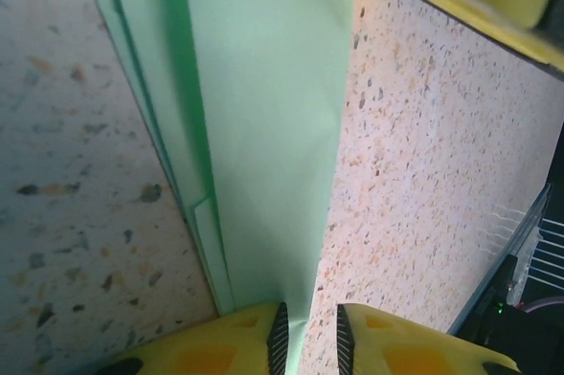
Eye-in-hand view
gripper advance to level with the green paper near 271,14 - 9 mm
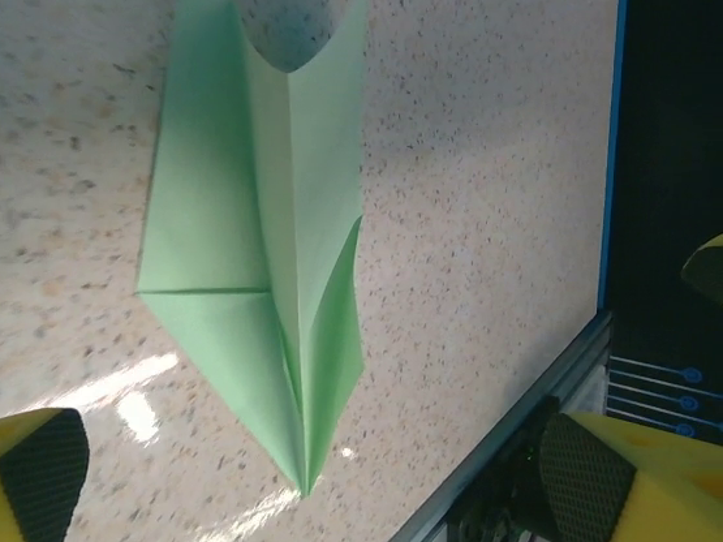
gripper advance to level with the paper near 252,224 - 105 mm
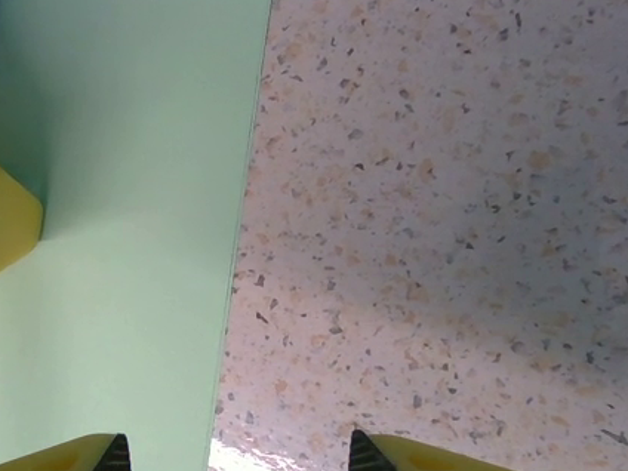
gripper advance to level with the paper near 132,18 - 119 mm
